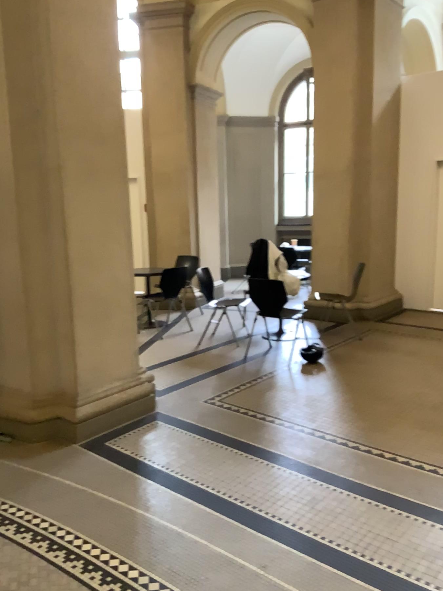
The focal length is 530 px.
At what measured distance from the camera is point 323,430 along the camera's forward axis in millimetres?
3550

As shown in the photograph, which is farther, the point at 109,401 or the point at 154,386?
the point at 154,386

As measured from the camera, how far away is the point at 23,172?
3356 mm

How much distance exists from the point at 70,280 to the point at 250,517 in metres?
1.86

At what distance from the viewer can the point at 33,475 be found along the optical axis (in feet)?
10.1

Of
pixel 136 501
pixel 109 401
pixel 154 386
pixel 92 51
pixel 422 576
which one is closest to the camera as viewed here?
pixel 422 576

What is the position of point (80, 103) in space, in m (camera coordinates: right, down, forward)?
(-0.89, -1.21, 3.34)

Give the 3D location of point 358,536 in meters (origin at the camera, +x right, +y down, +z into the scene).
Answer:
(0.63, 1.11, 2.42)

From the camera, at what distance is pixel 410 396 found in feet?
13.5

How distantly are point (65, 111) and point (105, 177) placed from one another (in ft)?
1.56

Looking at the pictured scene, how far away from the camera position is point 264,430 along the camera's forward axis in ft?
11.7

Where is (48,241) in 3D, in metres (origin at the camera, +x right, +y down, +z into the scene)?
(-1.13, -0.35, 3.45)

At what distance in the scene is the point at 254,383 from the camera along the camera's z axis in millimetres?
4495

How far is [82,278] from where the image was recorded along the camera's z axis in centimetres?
350

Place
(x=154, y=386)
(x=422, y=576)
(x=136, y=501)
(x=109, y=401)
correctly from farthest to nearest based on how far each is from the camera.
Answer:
(x=154, y=386)
(x=109, y=401)
(x=136, y=501)
(x=422, y=576)

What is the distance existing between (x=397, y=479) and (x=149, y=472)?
1394 millimetres

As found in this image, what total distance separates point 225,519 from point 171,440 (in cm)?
96

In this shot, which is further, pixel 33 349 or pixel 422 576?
pixel 33 349

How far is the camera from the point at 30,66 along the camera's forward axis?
327 cm

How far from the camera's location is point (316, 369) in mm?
4772

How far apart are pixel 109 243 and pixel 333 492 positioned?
84.3 inches

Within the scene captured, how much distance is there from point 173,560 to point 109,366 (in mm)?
1696
